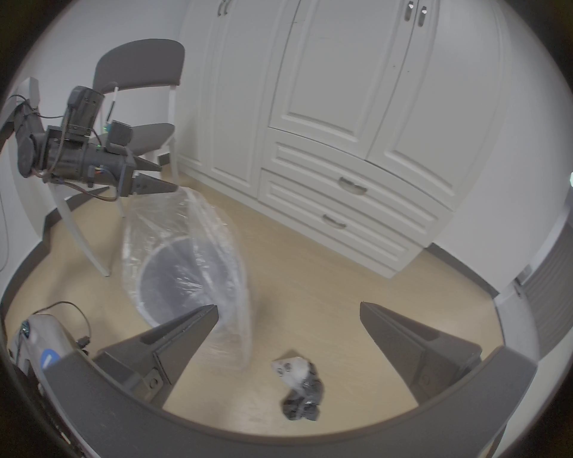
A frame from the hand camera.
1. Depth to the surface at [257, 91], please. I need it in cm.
I'd estimate 49.0 centimeters.
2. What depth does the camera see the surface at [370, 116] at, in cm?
Estimated at 39.4 centimeters.
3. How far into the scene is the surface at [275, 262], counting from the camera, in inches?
The surface at [275, 262] sits about 25.0 inches away.
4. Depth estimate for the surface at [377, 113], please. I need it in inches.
It's roughly 14.9 inches from the lens.
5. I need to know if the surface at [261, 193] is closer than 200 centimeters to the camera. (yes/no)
yes
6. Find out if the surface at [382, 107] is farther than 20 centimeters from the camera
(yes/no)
yes
